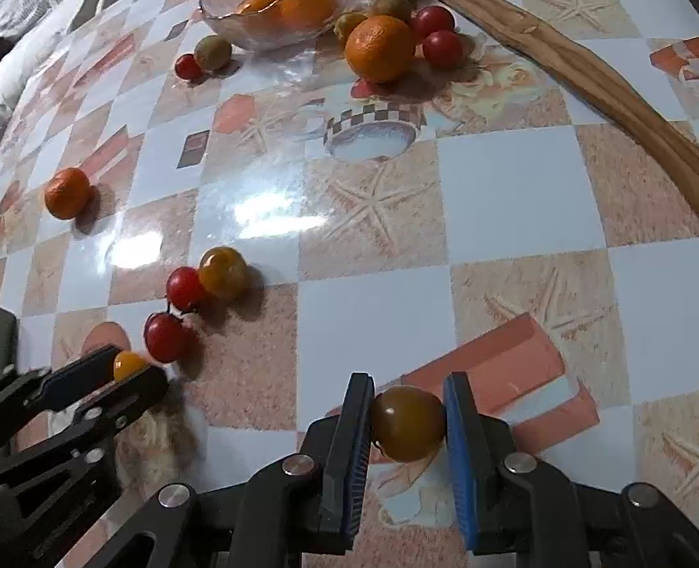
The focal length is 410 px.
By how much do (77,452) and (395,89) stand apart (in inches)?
8.71

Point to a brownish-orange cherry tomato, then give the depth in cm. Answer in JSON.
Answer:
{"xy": [408, 423], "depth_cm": 9.9}

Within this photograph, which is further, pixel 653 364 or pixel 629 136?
pixel 629 136

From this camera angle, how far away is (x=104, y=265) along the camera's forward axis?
0.757 ft

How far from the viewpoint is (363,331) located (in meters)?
0.17

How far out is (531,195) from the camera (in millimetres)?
159

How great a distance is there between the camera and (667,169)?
0.14 metres

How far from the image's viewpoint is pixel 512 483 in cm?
6.3

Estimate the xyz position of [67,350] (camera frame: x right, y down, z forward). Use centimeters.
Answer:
(-18.9, 4.3, 22.4)

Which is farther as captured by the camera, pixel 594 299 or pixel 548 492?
pixel 594 299

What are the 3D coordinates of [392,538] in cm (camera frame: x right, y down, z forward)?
(1.4, 9.8, 13.6)

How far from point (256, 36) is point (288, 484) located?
0.24 m

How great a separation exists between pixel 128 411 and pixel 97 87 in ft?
1.12

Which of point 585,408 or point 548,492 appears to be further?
point 585,408

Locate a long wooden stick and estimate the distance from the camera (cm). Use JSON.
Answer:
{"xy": [617, 94], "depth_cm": 14.6}

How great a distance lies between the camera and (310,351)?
0.17 m

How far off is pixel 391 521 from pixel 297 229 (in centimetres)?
13.2

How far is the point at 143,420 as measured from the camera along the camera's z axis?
0.19 metres

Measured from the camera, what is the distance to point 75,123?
31.5 centimetres
